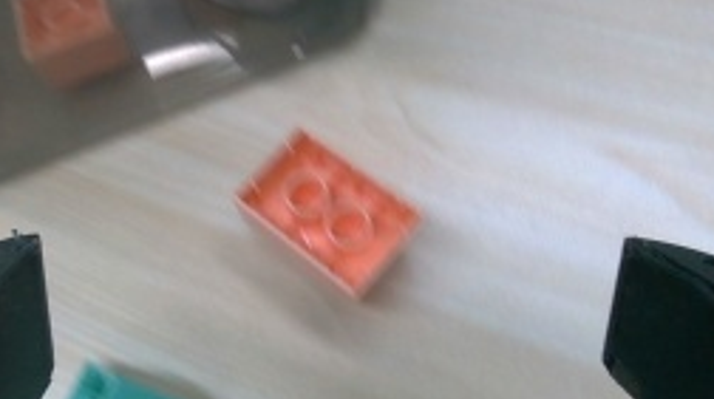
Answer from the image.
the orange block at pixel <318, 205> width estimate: 0.03 meters
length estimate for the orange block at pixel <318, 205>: 0.05 meters
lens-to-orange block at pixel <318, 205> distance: 0.18 meters
